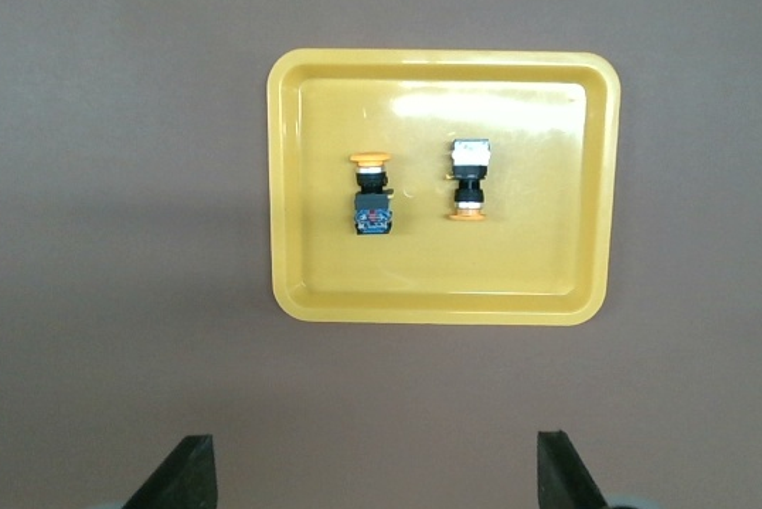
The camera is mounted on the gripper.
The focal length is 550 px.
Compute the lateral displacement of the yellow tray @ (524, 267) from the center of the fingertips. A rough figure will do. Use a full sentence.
The arm's lateral step to align the jaws with the yellow tray @ (524, 267) is 13 cm right.
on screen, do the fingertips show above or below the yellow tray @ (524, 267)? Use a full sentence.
In the shot, the fingertips are below the yellow tray @ (524, 267).
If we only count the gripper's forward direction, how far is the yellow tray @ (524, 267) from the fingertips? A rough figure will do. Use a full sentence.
Moving straight along its axis, the tool tip reaches the level of the yellow tray @ (524, 267) after 40 cm.
